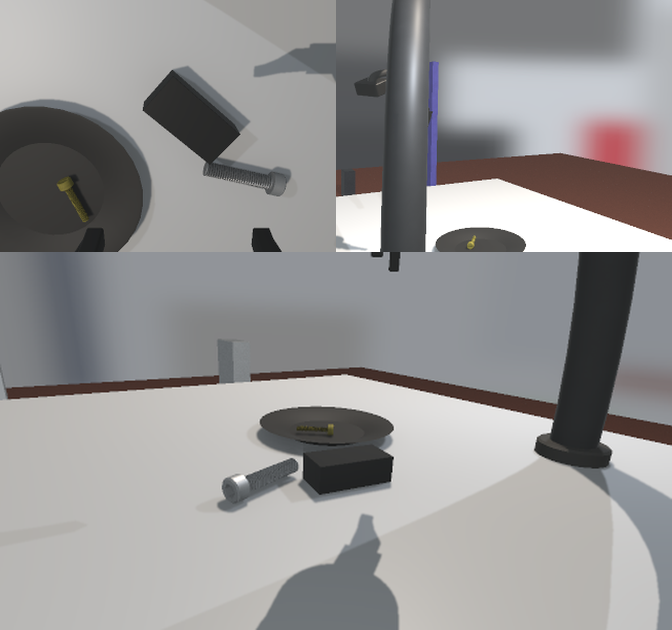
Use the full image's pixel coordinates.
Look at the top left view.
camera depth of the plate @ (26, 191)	37.6 cm
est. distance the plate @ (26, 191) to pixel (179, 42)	22.5 cm
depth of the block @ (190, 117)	32.3 cm
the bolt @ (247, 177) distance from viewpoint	35.9 cm
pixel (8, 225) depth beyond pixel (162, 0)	7.1 cm
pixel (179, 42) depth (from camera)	32.8 cm
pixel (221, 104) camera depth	35.0 cm
